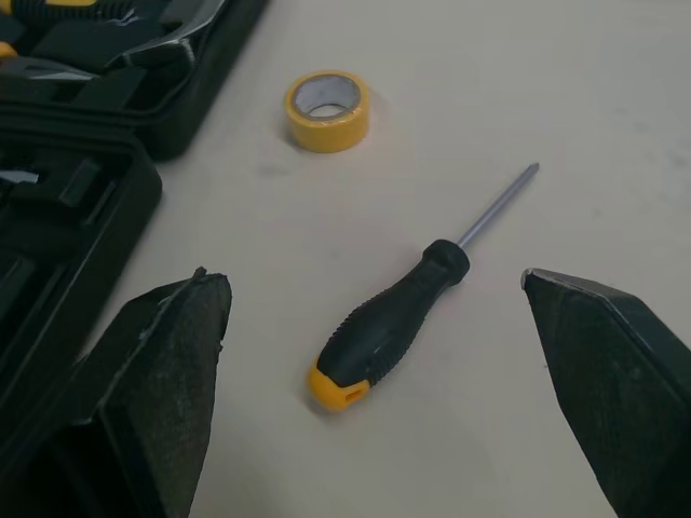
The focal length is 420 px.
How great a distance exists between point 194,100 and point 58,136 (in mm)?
71

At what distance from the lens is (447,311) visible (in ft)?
0.598

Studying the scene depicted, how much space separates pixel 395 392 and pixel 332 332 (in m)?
0.037

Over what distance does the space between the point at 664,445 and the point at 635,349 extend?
1.3 cm

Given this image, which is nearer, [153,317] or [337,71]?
[153,317]

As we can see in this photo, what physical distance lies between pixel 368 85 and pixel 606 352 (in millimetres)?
243

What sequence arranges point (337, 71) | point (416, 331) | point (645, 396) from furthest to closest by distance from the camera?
point (337, 71) > point (416, 331) > point (645, 396)

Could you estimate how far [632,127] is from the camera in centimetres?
23.9

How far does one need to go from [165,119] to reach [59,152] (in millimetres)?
57

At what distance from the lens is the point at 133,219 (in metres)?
0.202

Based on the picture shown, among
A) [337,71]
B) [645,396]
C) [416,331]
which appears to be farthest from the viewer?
[337,71]

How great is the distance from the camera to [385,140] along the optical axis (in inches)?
9.64

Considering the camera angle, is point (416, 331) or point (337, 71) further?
point (337, 71)

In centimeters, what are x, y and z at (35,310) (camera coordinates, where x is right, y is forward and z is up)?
(-13.4, 18.1, -2.1)

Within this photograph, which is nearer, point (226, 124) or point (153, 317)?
point (153, 317)

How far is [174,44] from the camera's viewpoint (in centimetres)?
24.6

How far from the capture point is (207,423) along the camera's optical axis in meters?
0.080

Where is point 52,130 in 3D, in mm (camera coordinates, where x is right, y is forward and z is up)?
(-154, 220, 69)

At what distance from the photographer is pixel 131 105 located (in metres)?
0.235

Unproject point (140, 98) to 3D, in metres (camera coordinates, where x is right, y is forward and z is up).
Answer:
(-0.117, 0.240, 0.093)

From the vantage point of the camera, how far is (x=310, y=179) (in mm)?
233

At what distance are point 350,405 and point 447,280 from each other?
0.065 metres

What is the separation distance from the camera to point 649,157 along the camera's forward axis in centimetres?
22.7
